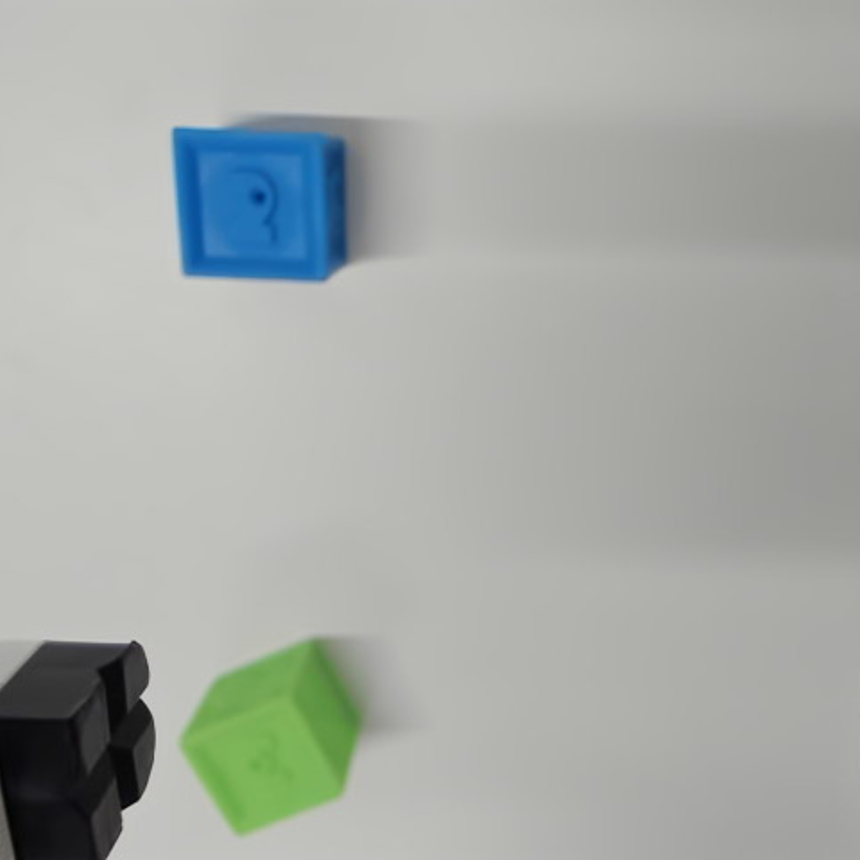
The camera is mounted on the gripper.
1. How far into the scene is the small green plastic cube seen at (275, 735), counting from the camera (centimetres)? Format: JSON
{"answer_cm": 39.9}
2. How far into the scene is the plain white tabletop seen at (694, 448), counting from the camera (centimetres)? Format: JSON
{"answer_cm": 42.2}
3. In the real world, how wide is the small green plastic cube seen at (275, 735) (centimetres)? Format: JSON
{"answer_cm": 7.8}
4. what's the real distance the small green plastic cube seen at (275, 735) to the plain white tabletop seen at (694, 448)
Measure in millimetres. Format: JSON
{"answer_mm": 227}
